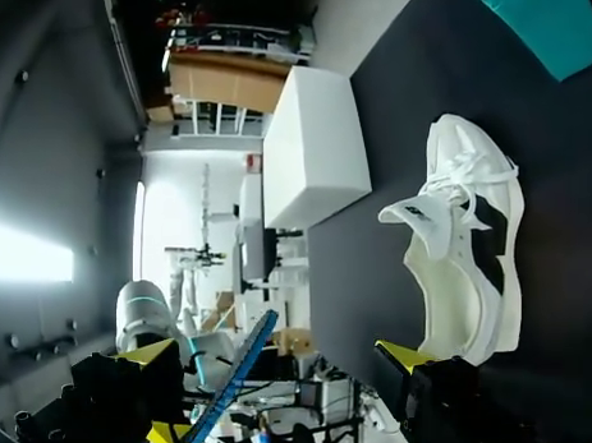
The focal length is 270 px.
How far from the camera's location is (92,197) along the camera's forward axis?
3.601 meters

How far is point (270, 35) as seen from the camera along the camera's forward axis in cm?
282.6

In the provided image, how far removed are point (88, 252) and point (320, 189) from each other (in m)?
4.550

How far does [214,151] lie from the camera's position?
187.78 inches

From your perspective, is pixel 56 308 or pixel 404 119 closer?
pixel 404 119

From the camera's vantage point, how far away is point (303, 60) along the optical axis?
10.339 ft

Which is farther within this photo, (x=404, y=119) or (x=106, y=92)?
(x=106, y=92)

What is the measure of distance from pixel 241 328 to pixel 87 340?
2528 millimetres

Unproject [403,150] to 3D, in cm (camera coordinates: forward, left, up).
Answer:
(42.8, -18.4, 12.5)

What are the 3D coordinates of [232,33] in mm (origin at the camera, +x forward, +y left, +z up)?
(2659, 719, 2322)

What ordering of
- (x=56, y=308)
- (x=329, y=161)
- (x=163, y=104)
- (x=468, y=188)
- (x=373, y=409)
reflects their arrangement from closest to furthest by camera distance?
(x=468, y=188) < (x=329, y=161) < (x=373, y=409) < (x=56, y=308) < (x=163, y=104)

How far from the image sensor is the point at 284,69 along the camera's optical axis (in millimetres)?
3048

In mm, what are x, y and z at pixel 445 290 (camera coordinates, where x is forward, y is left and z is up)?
(258, -166, -71)

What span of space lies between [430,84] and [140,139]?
17.763 feet

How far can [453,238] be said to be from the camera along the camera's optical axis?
0.695ft

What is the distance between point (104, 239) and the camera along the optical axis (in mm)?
3862

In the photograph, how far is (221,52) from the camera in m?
2.796

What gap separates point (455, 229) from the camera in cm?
21.6

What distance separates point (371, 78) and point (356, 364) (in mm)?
627

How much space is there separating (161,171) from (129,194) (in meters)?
0.751

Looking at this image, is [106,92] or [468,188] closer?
[468,188]

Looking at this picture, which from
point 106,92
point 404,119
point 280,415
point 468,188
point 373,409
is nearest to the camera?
point 468,188

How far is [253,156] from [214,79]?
1863mm
